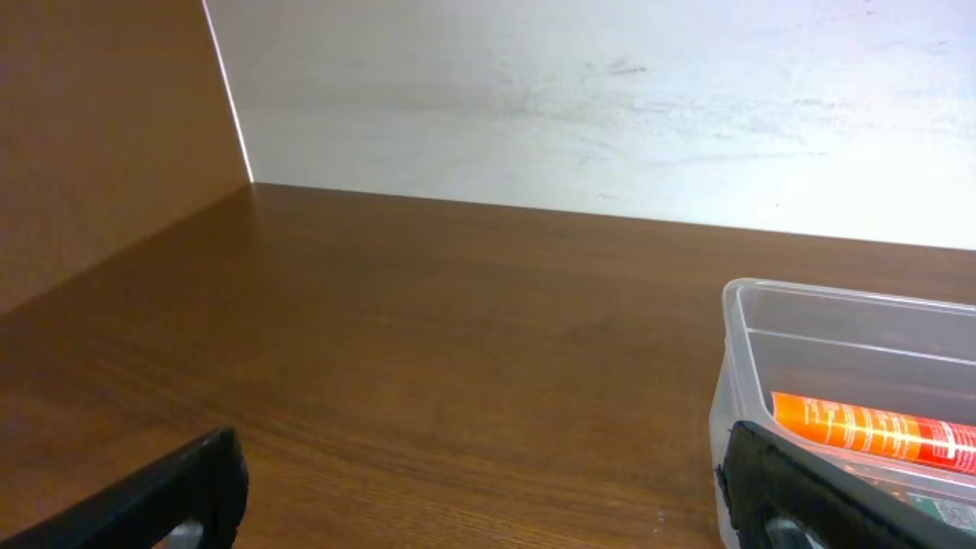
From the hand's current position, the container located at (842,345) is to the right.
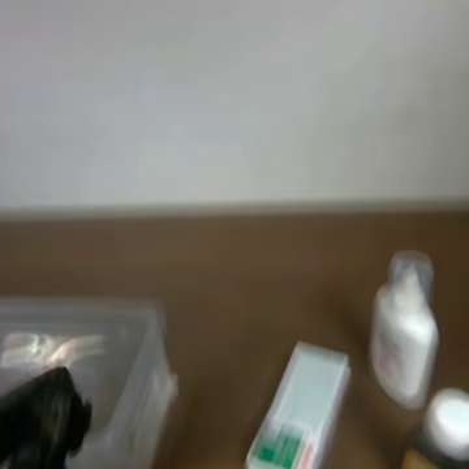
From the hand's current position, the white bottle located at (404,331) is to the right.
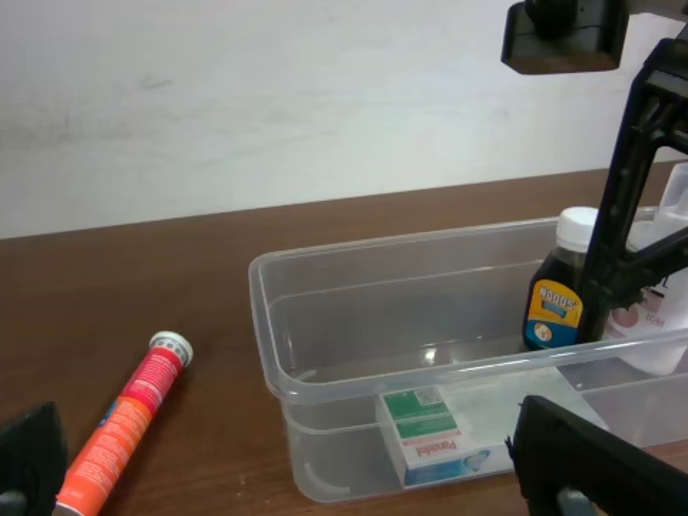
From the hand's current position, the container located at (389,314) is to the right.
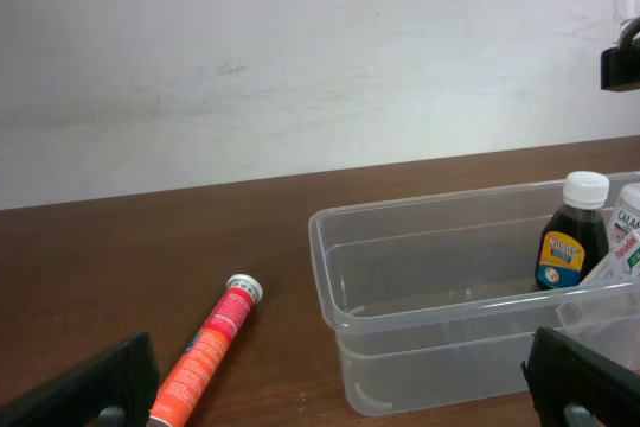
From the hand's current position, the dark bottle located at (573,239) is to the right.
